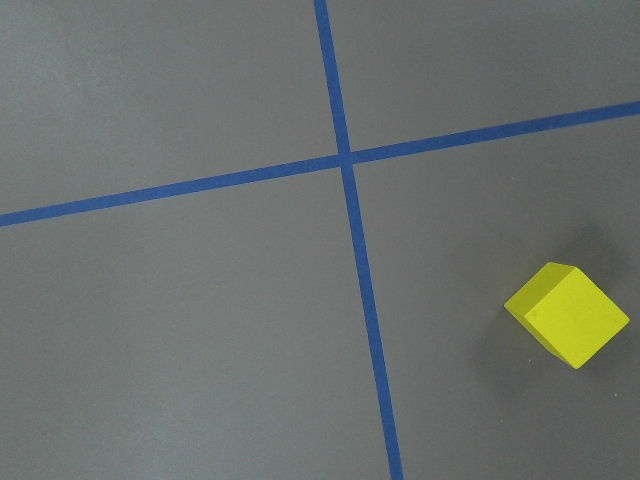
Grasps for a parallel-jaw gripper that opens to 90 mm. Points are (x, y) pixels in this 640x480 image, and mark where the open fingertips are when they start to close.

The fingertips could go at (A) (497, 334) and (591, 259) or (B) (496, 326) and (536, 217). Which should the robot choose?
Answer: A

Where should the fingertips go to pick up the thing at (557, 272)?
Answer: [[522, 343], [594, 277]]

